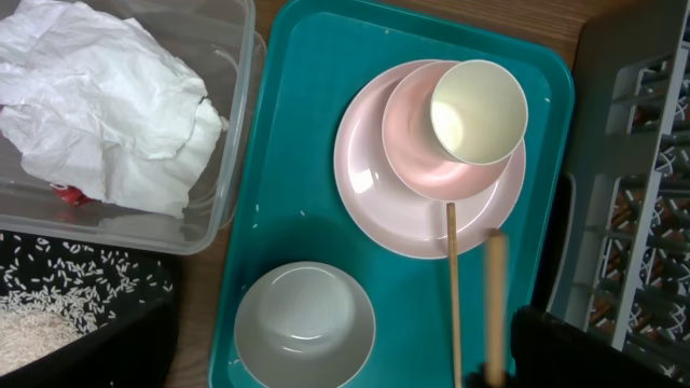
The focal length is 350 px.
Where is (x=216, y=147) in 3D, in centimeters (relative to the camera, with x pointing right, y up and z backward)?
(-11.8, 4.4, -31.7)

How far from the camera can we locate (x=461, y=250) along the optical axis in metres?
0.338

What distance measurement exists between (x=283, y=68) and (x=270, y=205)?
12.9 cm

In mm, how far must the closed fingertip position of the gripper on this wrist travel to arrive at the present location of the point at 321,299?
255

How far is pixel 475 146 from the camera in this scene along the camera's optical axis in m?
0.296

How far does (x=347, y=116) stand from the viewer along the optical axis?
12.56 inches

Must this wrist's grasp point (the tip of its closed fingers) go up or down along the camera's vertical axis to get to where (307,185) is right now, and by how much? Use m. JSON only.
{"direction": "up", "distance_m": 0.043}

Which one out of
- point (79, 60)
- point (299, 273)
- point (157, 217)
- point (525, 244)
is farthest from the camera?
point (525, 244)

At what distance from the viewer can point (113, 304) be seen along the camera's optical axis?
323mm

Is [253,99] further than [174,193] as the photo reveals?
Yes

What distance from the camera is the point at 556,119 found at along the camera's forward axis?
0.354m

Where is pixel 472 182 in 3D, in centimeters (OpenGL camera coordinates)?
(11.5, 1.1, -32.0)

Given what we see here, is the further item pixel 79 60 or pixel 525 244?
pixel 525 244

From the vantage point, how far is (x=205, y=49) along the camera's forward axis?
0.317 m

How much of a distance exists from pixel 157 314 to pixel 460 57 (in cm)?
35.0

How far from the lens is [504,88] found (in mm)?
265

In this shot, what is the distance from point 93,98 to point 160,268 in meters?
0.157

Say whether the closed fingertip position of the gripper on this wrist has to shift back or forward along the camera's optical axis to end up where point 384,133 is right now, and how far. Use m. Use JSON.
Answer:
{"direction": "forward", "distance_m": 0.223}

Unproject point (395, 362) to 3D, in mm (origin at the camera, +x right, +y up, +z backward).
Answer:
(50, -171, -357)

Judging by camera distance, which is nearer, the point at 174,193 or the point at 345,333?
the point at 174,193

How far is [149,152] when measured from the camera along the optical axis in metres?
0.289

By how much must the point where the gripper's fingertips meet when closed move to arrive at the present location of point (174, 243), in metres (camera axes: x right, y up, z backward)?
(-0.114, 0.002, -0.136)

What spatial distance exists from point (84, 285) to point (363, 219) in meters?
0.265

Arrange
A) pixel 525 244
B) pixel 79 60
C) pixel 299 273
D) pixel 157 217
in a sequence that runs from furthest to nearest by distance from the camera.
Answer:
1. pixel 525 244
2. pixel 299 273
3. pixel 157 217
4. pixel 79 60

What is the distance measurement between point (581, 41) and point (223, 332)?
462 millimetres

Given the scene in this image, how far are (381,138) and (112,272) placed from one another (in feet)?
0.916

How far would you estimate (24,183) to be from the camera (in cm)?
30.8
